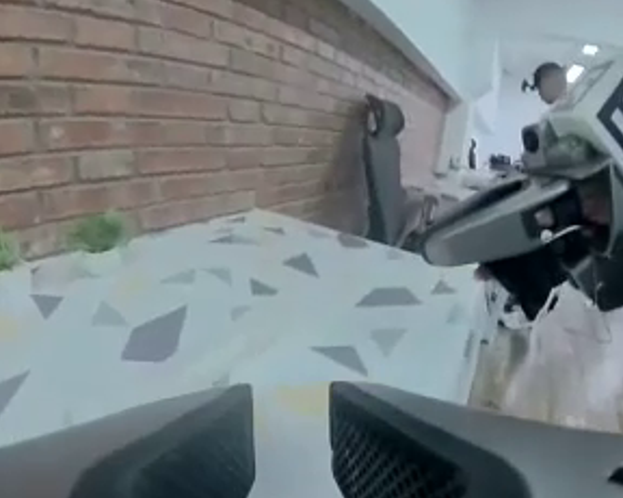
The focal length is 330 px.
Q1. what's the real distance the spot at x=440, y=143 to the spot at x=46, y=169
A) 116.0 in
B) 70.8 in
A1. A

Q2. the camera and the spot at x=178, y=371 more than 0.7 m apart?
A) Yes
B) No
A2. B

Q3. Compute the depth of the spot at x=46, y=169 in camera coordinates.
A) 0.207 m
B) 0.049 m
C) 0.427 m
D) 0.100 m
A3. C

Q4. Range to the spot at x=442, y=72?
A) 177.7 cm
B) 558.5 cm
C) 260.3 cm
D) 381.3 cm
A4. A

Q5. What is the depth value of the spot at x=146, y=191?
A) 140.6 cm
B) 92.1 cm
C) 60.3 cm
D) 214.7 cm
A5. C

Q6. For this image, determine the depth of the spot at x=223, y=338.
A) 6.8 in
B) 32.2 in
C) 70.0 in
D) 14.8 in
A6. D

